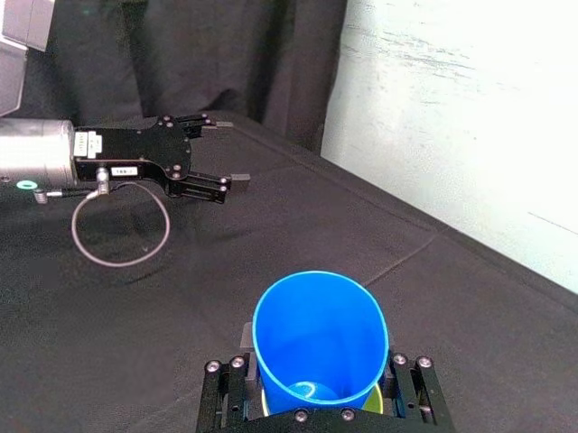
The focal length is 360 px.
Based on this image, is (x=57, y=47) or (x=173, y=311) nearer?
(x=173, y=311)

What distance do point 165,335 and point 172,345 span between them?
1.3 centimetres

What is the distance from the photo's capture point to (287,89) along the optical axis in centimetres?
86.1

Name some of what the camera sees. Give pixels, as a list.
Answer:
- yellow-green cup (376, 396)

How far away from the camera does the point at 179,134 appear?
340 millimetres

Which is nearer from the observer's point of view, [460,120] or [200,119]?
[200,119]

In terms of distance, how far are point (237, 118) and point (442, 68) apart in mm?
434

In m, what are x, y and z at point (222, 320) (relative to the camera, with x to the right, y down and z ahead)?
(-0.064, 0.090, 0.323)

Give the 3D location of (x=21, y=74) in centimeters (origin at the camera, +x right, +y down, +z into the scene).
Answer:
(-17.7, -9.7, 23.0)

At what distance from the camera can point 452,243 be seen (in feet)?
1.506

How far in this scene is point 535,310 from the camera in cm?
36.9

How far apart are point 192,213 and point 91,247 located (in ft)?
0.407

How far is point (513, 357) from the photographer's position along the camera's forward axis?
317mm

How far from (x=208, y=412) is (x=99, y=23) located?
0.718 meters

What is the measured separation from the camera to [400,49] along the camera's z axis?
75.7 cm

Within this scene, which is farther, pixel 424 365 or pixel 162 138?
pixel 162 138

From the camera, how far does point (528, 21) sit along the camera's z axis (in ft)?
1.873

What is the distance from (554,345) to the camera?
333 millimetres
